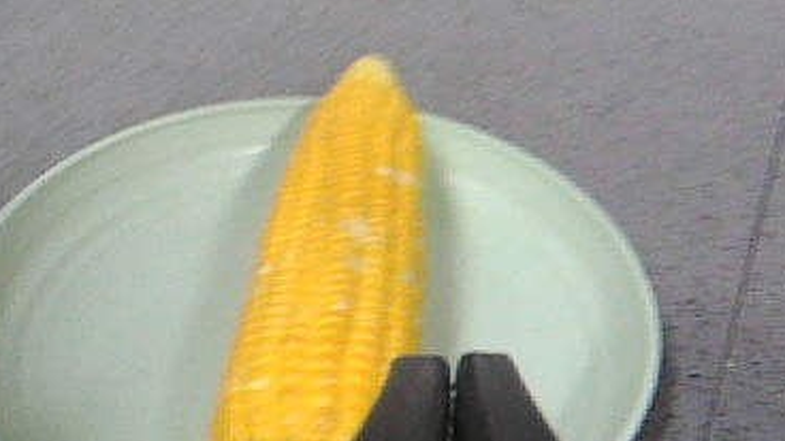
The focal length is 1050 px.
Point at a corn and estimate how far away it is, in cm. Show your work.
Location: (335, 297)
Edges: (255, 275), (419, 323)
Size in the image = √((419 - 255)² + (323 - 275)²) = 171 px
True size ≈ 4.5 cm
Distance = focal length · true size / size in the image = 1050 · 4.5 / 171 = 27.6 cm
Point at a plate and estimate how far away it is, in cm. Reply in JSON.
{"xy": [99, 292], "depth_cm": 31.6}
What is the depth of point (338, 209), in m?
0.29
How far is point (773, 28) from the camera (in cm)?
54.8
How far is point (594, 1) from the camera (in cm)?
54.8
